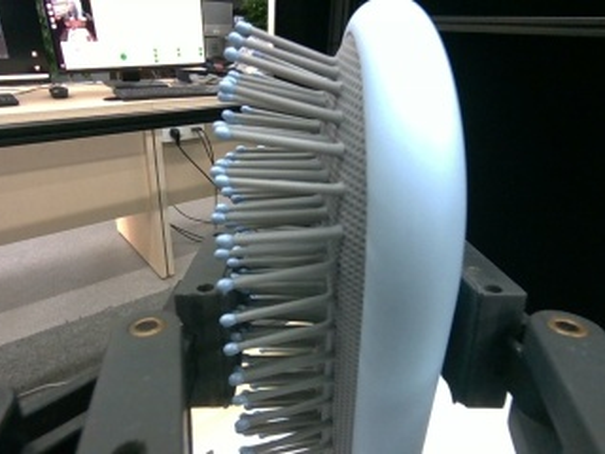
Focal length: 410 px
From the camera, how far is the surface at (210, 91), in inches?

I'd estimate 63.9 inches.

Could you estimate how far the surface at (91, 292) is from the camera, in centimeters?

Its depth is about 166.3 centimeters.

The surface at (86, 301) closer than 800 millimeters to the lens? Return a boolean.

False

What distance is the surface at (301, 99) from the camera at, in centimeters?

Approximately 8.6 centimeters.

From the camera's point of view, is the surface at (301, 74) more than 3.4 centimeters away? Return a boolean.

True

